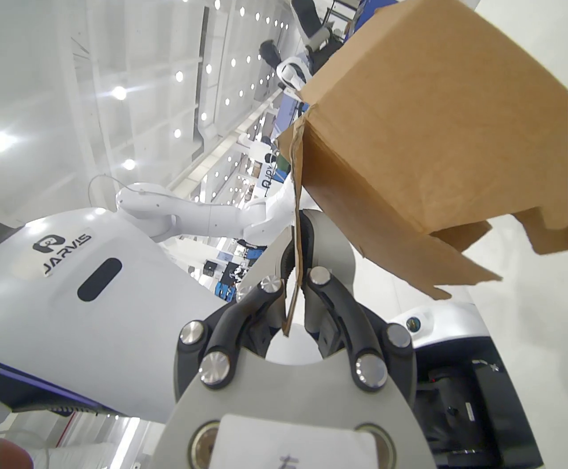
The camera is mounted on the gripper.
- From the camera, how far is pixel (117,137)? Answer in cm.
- Approximately 399.4 centimetres.
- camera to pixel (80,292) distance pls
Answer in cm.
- Close to 25.2 centimetres.
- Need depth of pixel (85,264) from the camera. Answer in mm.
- The camera is 266 millimetres from pixel (85,264).
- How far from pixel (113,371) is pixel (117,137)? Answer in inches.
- It's about 207.2 inches.
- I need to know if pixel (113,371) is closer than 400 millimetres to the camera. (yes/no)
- Yes.
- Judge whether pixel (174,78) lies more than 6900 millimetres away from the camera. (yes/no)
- No.
